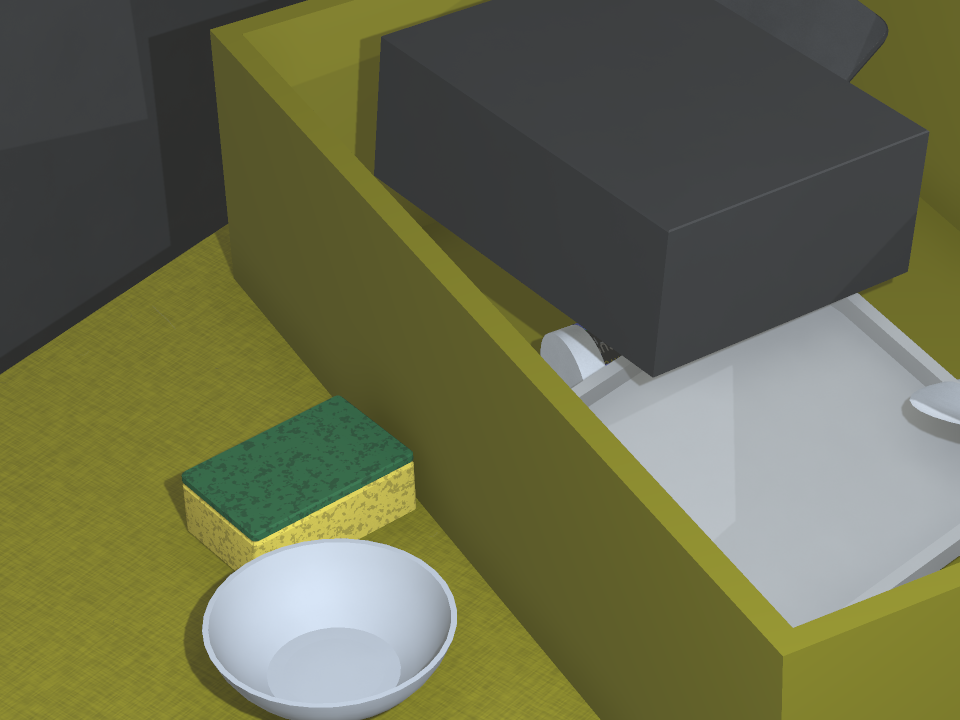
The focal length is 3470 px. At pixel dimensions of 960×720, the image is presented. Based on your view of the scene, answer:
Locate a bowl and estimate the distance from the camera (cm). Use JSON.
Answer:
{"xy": [330, 628], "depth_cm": 177.2}

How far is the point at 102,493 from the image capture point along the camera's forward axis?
6.146 ft

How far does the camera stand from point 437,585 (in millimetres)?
1747

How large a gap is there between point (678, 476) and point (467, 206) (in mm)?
190

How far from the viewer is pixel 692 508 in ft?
5.88

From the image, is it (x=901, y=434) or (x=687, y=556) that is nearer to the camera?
(x=687, y=556)

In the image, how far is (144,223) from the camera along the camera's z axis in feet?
7.36

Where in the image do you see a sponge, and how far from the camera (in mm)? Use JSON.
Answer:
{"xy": [300, 484], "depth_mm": 1810}

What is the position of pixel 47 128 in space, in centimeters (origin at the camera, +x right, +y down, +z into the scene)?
(-26.6, -14.2, 213.4)

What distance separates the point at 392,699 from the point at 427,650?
5.7cm

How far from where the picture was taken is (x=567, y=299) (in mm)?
1817

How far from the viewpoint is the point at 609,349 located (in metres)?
1.88

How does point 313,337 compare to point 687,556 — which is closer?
point 687,556

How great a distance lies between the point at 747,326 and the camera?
1809mm

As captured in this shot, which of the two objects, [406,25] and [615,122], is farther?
[406,25]

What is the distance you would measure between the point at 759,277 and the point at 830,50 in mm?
203

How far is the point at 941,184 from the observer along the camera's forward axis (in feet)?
6.68

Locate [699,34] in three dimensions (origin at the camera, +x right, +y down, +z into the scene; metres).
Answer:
(0.120, -0.178, 1.900)

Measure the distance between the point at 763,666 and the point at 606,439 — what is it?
0.15 m
